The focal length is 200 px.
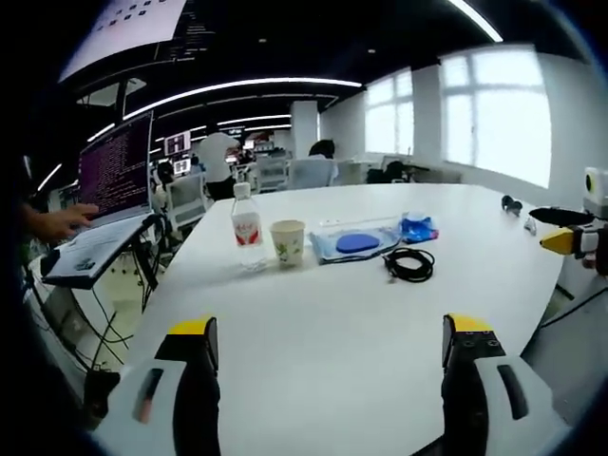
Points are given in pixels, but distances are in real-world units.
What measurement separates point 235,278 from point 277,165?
3.20 meters

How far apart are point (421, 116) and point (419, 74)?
0.81 metres

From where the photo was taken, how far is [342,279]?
36.7 cm

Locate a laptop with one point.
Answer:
(114, 180)

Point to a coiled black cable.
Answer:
[410,264]

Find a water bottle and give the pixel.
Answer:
(247, 228)

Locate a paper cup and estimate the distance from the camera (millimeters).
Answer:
(288,241), 390 millimeters

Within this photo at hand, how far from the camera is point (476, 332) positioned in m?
0.07

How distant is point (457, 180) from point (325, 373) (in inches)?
112.93

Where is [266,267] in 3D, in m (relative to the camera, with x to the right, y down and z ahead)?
(-0.122, 0.069, 0.410)

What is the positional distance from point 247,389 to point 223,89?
533.7 cm

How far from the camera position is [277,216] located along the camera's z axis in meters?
0.71

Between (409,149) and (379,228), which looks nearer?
(379,228)

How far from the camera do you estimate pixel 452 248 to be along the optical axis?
0.46m

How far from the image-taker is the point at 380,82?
3359 mm

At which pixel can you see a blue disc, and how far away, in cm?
(355, 242), 48.1 cm

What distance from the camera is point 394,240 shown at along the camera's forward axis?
1.559ft

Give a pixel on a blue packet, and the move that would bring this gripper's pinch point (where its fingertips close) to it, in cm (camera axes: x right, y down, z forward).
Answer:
(416, 228), offset (26.6, -6.8, 41.0)

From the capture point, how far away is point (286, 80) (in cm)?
324.2

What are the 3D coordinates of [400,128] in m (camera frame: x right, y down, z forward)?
(1.439, -2.001, 3.249)

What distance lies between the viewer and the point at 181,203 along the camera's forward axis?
1.71 m

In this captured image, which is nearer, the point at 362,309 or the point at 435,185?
the point at 362,309

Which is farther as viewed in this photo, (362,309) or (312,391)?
(362,309)
